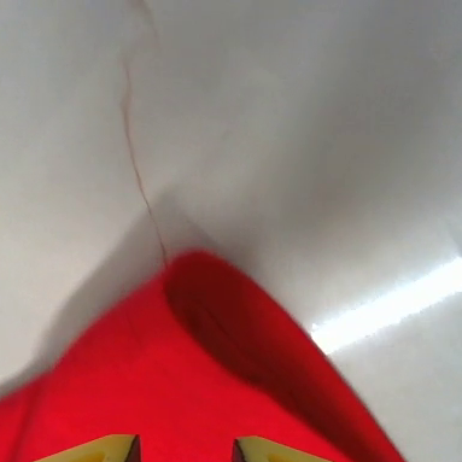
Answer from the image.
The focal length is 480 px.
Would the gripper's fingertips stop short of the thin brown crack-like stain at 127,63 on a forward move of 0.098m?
No
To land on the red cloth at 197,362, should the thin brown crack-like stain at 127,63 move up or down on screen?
Down
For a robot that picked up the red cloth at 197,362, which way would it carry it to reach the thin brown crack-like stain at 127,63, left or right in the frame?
Left
